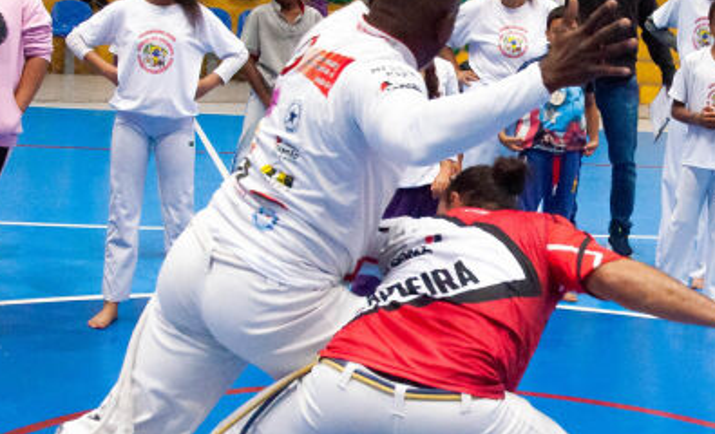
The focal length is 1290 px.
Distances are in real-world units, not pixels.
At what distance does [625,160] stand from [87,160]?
20.3 ft

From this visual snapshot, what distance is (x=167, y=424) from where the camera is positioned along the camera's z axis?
4.10m

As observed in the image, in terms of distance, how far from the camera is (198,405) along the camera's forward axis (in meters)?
4.11

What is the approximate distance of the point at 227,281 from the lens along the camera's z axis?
3.77 m

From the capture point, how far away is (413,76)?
356 centimetres

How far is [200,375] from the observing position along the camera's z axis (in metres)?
4.03

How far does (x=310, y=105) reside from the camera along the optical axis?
371cm

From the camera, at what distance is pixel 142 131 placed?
7872mm

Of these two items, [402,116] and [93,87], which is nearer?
[402,116]

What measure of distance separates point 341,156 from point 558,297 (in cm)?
76

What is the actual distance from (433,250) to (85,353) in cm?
373

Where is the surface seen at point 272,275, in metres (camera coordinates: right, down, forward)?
(-0.25, 0.17, 3.77)

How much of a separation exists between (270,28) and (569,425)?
4.92 meters

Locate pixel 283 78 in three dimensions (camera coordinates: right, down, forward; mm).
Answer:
(-218, -409, 3883)

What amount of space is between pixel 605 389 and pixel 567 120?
94.7 inches

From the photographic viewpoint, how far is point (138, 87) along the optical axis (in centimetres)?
772

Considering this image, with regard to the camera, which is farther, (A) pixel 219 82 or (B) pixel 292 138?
(A) pixel 219 82

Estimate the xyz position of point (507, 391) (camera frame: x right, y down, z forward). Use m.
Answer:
(0.44, 0.52, 3.77)

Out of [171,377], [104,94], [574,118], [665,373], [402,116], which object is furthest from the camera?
[104,94]

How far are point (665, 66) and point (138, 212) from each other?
4436 millimetres

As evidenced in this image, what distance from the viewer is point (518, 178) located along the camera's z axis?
4247mm

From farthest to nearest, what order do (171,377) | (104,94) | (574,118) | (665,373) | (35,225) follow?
(104,94) > (35,225) > (574,118) > (665,373) > (171,377)

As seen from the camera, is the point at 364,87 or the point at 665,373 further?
the point at 665,373
